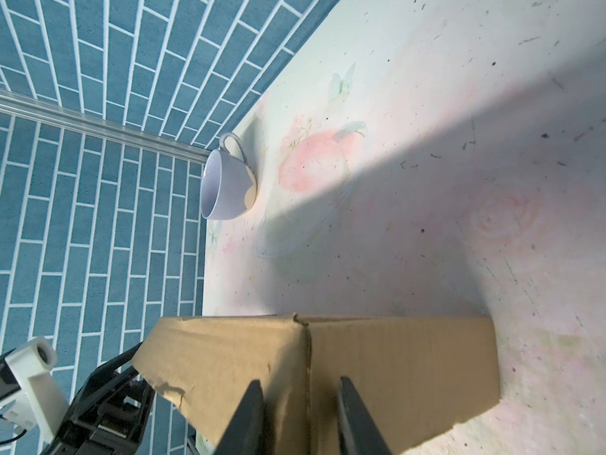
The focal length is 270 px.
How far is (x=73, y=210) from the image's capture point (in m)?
0.613

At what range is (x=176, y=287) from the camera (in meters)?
0.728

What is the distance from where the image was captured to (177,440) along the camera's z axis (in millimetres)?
662

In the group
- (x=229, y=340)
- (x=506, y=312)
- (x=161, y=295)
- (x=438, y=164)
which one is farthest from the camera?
(x=161, y=295)

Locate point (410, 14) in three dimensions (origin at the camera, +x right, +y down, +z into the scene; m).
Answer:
(0.108, -0.200, 0.279)

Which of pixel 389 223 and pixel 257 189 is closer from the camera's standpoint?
pixel 389 223

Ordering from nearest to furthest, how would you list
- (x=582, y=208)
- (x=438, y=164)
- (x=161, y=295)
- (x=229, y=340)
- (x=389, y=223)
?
(x=229, y=340) → (x=582, y=208) → (x=438, y=164) → (x=389, y=223) → (x=161, y=295)

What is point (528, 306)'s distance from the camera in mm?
174

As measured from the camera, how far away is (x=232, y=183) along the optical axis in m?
0.458

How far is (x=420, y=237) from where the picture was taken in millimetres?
237

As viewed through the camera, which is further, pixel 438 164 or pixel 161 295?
pixel 161 295

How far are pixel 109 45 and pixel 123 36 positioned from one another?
0.128ft

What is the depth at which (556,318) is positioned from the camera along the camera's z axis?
0.534 ft

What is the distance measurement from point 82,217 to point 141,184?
0.509 feet

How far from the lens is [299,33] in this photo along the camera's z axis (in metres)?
0.452

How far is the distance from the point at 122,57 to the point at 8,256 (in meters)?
0.451

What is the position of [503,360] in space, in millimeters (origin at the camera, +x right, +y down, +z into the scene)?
(133, 83, 179)

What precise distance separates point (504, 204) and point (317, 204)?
207mm

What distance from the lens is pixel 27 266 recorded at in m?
0.548

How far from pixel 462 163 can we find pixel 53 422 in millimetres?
423

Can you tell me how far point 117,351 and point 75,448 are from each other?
458 millimetres

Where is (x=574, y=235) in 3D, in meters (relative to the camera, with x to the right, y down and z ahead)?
(0.160, 0.004, 0.162)
